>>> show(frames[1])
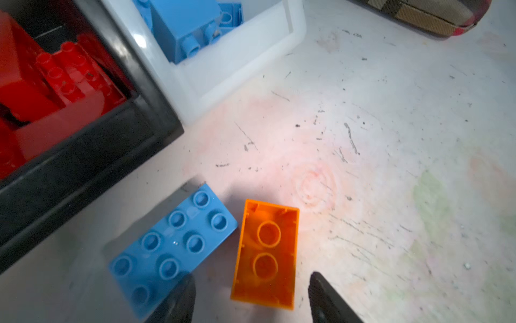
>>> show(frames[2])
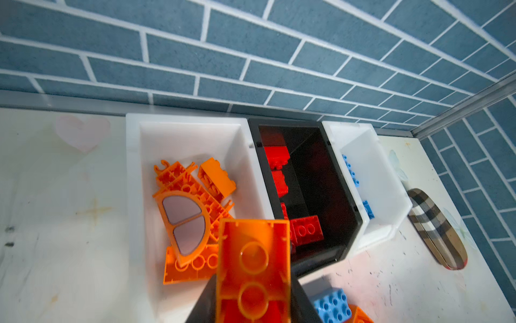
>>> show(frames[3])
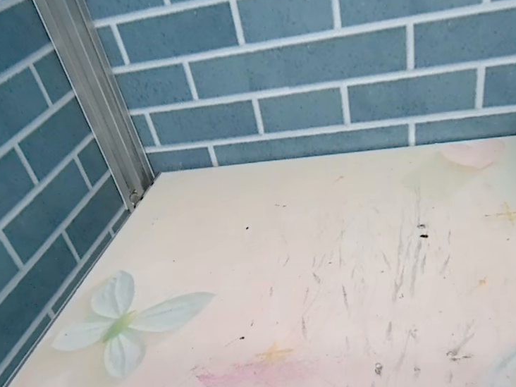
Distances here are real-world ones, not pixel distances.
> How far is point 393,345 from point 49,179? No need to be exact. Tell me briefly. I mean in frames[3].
Point 393,345 and point 49,179 sit about 37 centimeters from each other.
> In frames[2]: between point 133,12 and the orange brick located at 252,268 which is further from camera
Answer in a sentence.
Of point 133,12 and the orange brick located at 252,268, the one farther from the camera is point 133,12.
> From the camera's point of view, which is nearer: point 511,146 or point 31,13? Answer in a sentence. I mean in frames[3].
Of the two, point 511,146 and point 31,13, the one nearest the camera is point 511,146.
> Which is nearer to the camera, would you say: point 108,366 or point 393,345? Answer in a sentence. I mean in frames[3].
Comparing how far point 108,366 and point 393,345 are from the camera, the nearer is point 393,345.
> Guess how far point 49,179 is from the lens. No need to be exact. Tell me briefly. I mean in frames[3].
The depth of point 49,179 is 49 centimeters.
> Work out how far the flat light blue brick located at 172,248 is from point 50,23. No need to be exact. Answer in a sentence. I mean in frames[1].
Measured point to point, the flat light blue brick located at 172,248 and point 50,23 are 21 centimeters apart.
